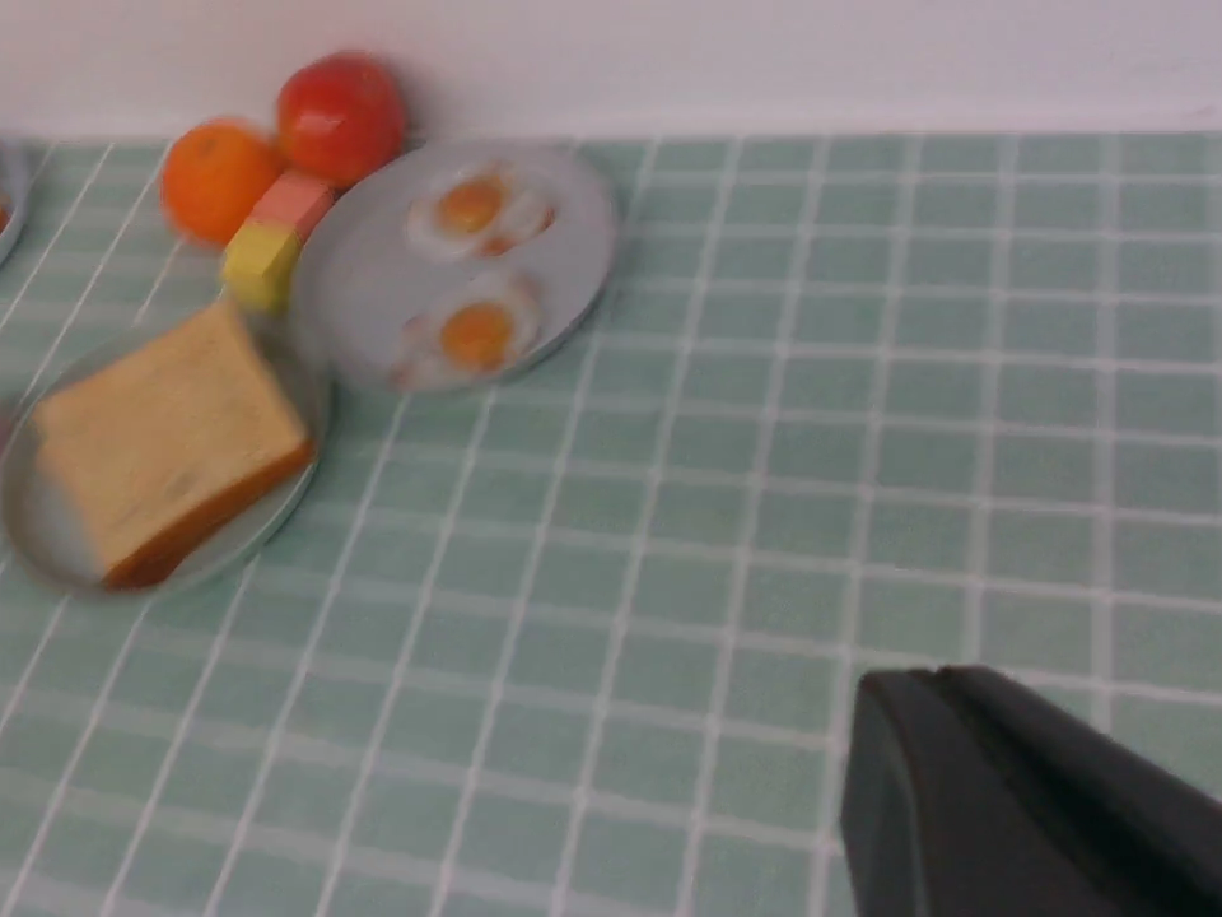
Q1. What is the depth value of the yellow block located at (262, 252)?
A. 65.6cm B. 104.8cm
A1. A

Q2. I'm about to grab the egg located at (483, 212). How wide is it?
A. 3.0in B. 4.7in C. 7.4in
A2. A

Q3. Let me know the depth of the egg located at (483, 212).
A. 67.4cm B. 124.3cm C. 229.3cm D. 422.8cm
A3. A

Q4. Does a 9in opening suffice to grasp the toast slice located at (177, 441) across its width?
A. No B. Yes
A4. B

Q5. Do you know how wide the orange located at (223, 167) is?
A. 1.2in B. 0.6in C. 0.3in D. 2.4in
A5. D

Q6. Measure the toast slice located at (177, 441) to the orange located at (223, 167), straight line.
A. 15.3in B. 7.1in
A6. B

